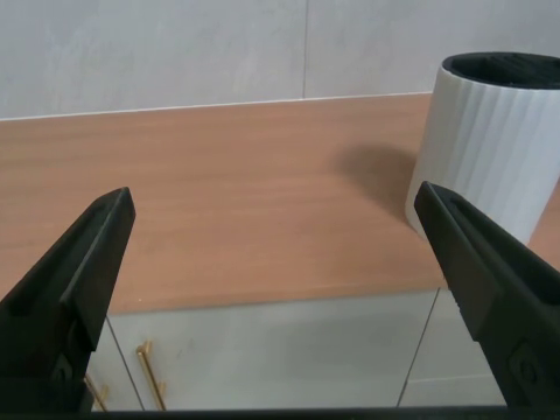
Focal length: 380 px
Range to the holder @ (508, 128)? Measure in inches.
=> The holder @ (508, 128) sits about 14.3 in away.
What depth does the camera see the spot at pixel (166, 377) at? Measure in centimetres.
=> It's about 47.8 cm away.
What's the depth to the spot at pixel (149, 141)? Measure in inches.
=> The camera is 27.2 in from the spot at pixel (149, 141).
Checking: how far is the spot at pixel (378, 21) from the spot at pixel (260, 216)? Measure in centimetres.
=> approx 55.7 cm
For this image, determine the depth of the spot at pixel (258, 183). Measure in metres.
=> Roughly 0.574 m.
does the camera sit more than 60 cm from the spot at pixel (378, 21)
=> yes
